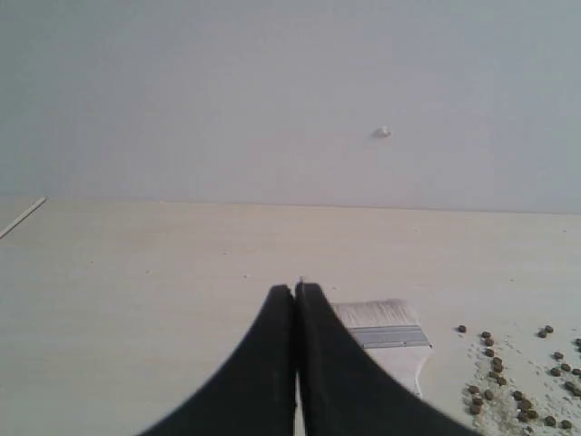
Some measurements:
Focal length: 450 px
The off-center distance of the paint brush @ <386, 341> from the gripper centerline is 3.6 inches to the right.
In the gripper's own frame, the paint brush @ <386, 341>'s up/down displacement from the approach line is 8.2 inches down.
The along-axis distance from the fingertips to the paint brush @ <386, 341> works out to 10.0 inches.
